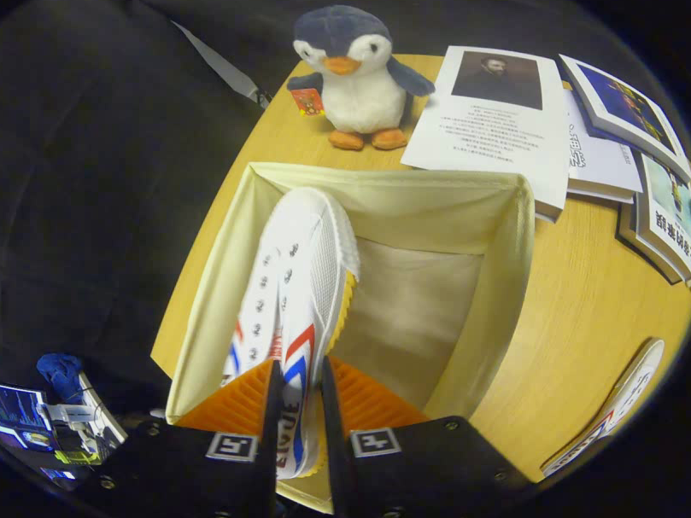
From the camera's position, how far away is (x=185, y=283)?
0.436 metres

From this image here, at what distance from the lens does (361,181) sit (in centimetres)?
17.1

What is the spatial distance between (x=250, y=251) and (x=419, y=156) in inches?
7.90

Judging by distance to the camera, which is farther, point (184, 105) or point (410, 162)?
point (184, 105)

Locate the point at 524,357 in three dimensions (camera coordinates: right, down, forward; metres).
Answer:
(0.202, 0.123, 0.243)

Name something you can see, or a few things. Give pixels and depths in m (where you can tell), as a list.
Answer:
- printed sheet (494, 125): 0.233 m
- open cream fabric storage box (516, 274): 0.137 m
- wooden table (585, 334)
- screen (17, 410)
- plush penguin (356, 77): 0.243 m
- white canvas shoe (303, 274)

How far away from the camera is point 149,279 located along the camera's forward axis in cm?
73.4

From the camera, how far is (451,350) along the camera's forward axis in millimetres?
263

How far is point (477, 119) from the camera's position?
0.245 meters

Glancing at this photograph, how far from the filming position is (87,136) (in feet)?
1.322

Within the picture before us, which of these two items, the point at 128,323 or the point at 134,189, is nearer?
the point at 134,189

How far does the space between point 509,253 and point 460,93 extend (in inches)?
9.78

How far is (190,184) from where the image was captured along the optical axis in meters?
0.755

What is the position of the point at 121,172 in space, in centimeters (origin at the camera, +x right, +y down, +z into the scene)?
(-58.9, -26.8, 54.1)

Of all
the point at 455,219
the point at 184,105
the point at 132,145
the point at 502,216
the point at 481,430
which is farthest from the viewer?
the point at 184,105

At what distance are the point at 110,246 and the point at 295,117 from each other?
638 millimetres

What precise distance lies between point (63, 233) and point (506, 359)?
36.45 inches

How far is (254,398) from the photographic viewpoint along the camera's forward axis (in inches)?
3.74
